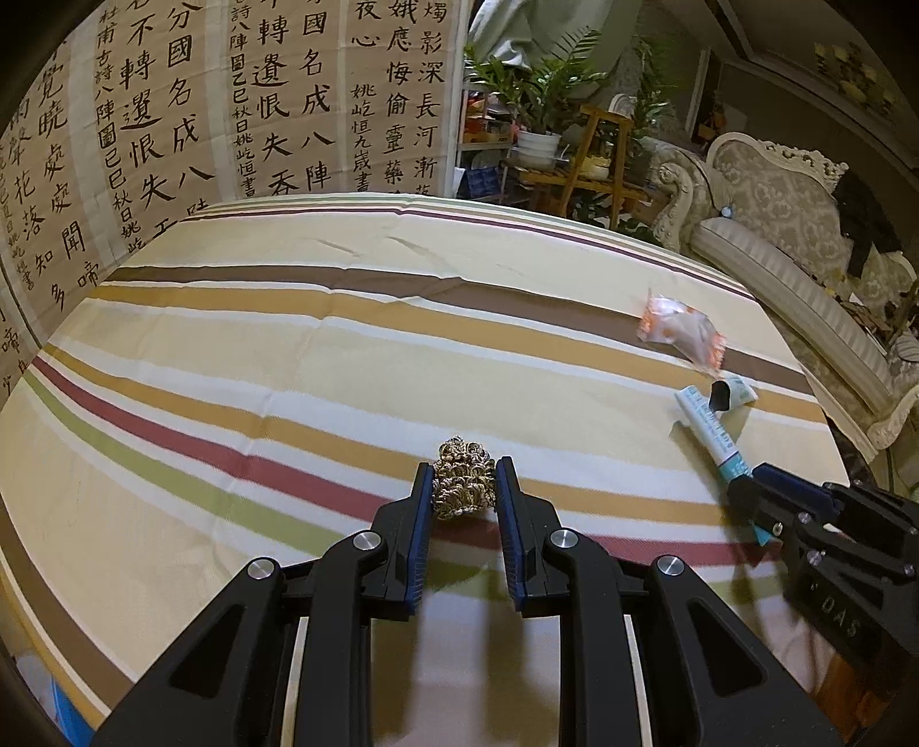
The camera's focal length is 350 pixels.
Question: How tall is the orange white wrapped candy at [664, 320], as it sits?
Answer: 2.0 cm.

